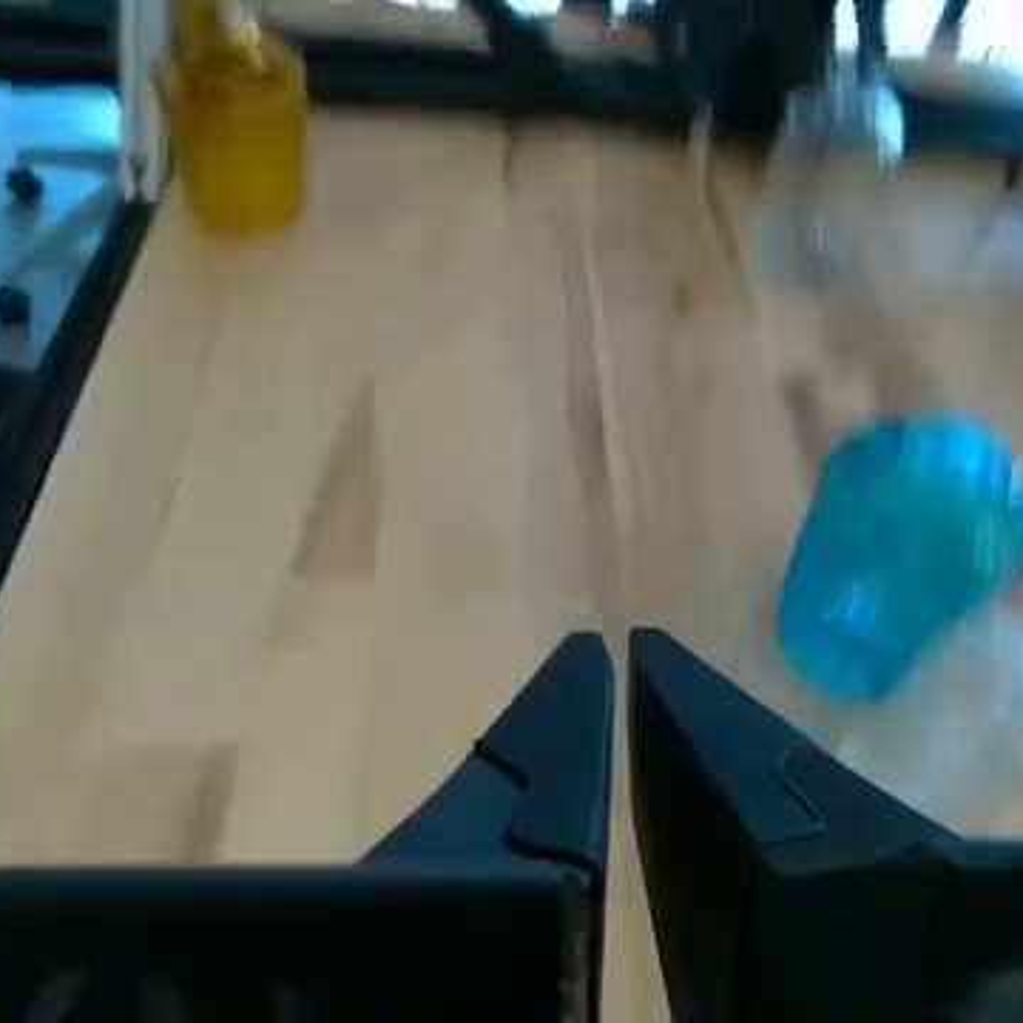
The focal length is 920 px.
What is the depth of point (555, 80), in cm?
57.2
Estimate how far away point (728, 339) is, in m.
0.456
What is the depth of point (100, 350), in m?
0.416
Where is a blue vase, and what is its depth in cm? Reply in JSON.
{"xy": [919, 527], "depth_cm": 27.6}
